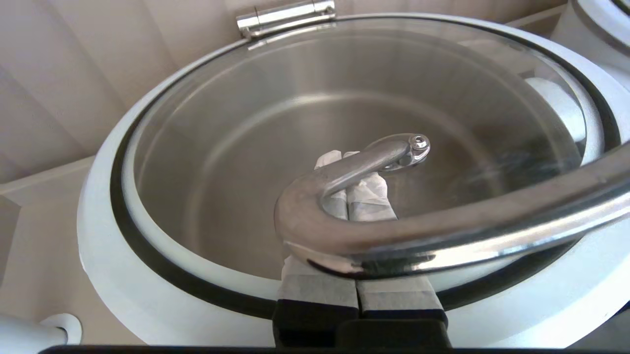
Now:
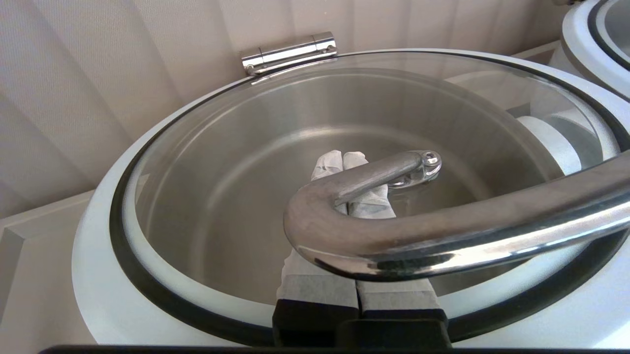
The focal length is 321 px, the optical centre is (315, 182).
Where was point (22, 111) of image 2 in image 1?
[10, 73]
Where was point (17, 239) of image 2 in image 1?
[14, 206]
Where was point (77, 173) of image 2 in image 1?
[71, 140]
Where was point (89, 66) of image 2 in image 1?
[78, 25]
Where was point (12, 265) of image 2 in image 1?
[10, 231]
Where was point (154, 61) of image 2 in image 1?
[146, 21]
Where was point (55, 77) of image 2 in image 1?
[42, 37]
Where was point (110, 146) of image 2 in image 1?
[104, 112]
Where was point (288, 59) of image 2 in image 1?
[284, 20]
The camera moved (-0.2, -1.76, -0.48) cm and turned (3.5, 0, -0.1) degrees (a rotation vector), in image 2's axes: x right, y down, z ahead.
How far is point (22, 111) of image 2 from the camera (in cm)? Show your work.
In image 1: (10, 73)
Lens distortion: small
Without the rotation = (10, 73) rotated by (-3.5, 0, 0.1) degrees = (16, 94)
Disparity in y = 94 - 111 = -17 px
Pixels from centre = 94 - 182 = -88 px
Depth = (focal length * move down - pixels from centre * move ahead) / disparity = (321 * (-1.76) - (-88) * (-0.48)) / (-17) = (-564.96 - 42.24) / (-17) = -607.2 / (-17) = 35.7 cm
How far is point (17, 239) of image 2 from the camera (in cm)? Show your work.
In image 1: (14, 206)
Lens distortion: small
Without the rotation = (14, 206) rotated by (-3.5, 0, 0.1) degrees = (12, 225)
Disparity in y = 225 - 239 = -14 px
Pixels from centre = 225 - 182 = 43 px
Depth = (focal length * move down - pixels from centre * move ahead) / disparity = (321 * (-1.76) - 43 * (-0.48)) / (-14) = (-564.96 - (-20.64)) / (-14) = -544.32 / (-14) = 38.9 cm
